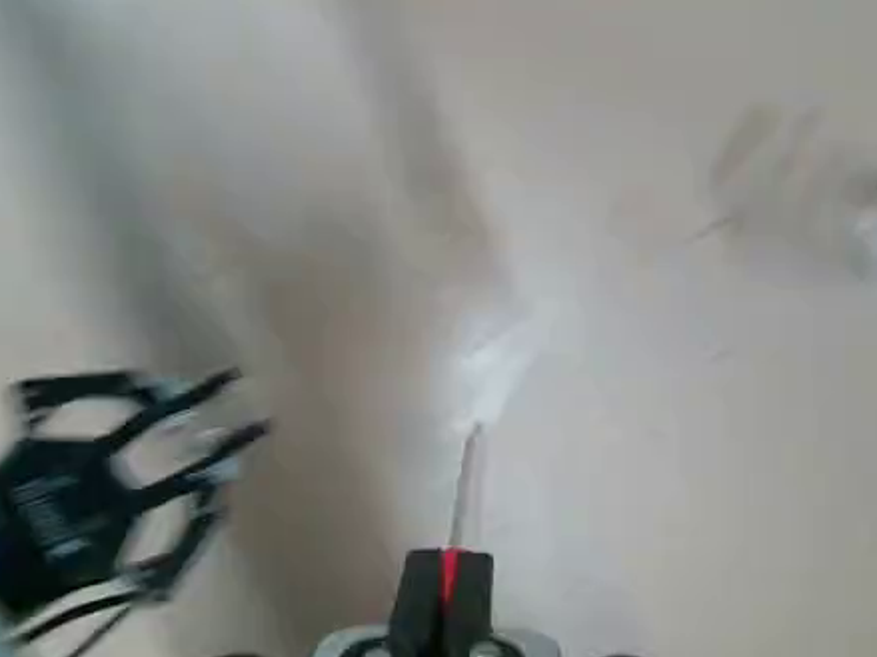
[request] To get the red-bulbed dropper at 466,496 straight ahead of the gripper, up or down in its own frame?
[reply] The gripper should go down.
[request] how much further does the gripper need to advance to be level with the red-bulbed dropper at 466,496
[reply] 35.2 cm along the approach axis.
